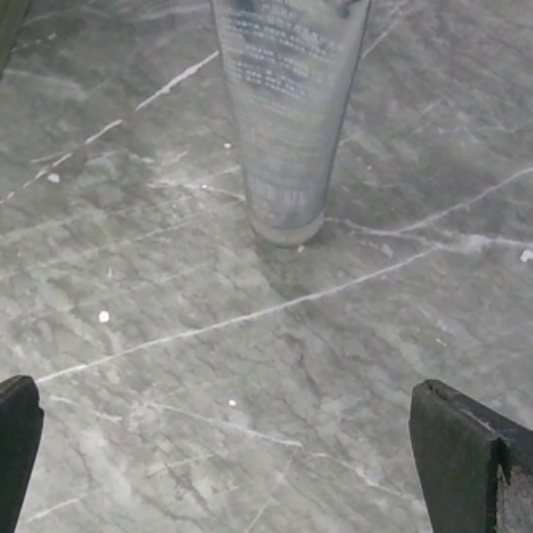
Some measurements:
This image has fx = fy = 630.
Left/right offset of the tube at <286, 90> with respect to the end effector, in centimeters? 2.0 to the right
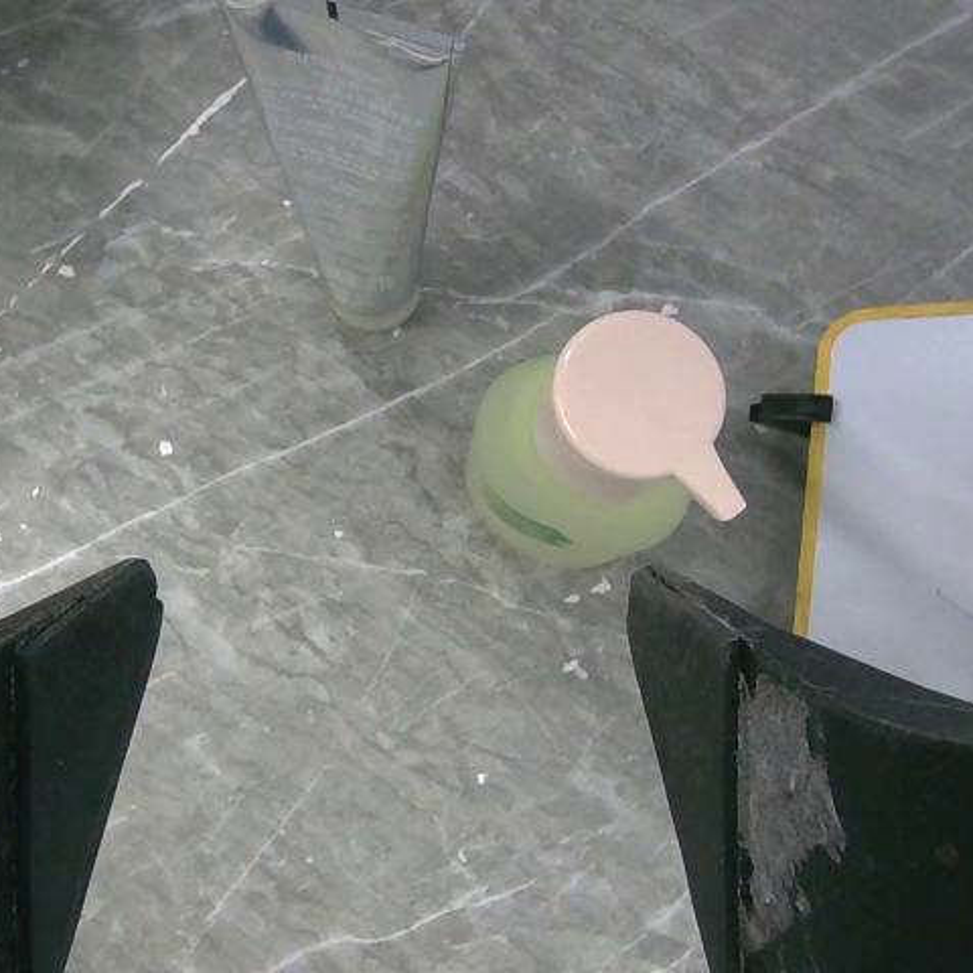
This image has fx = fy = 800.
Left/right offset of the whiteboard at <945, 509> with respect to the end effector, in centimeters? 22.7 to the right
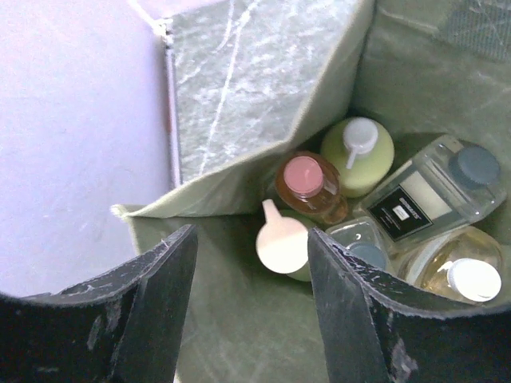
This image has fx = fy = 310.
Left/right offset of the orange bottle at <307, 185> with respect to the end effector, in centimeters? 4.0 to the right
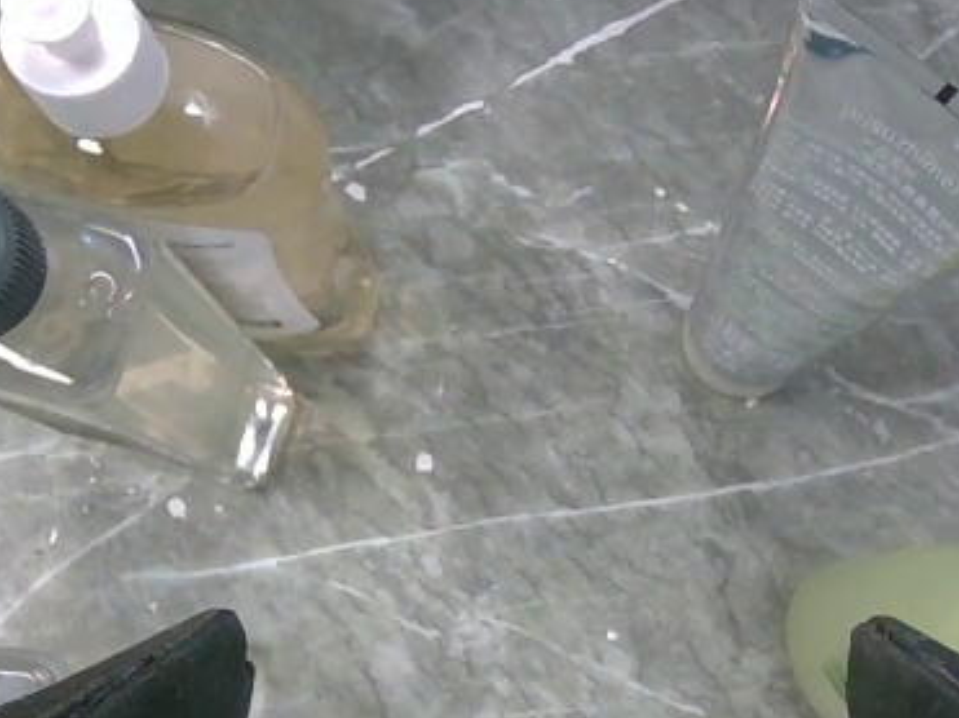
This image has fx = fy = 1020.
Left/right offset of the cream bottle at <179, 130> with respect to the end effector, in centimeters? 9.5 to the left
